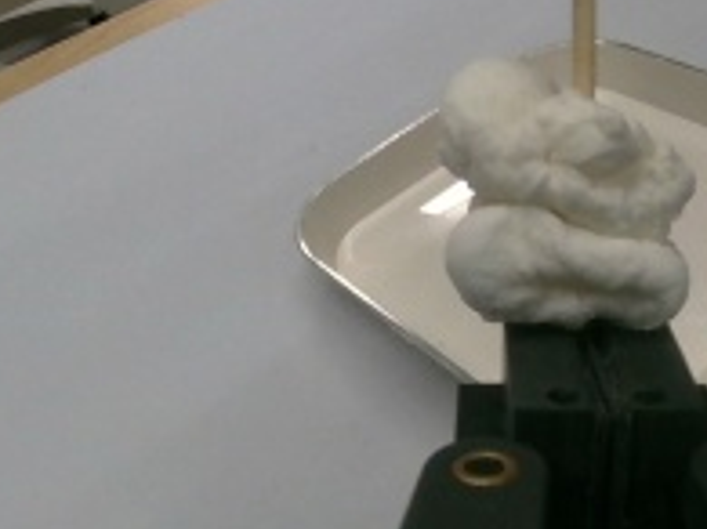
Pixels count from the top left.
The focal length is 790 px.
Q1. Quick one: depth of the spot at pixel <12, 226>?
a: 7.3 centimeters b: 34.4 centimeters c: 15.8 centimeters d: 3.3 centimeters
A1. b

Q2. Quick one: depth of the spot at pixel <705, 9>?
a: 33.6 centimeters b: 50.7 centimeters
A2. a

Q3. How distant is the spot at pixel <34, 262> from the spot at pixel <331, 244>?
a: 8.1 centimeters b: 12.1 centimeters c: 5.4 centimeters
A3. b

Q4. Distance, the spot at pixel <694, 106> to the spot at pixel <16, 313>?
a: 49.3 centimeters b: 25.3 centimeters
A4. b

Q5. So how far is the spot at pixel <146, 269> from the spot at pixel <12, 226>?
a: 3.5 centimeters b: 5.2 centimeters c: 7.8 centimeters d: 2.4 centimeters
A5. c

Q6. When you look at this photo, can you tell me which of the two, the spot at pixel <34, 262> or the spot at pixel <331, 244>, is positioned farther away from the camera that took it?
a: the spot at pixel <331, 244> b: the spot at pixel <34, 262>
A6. b

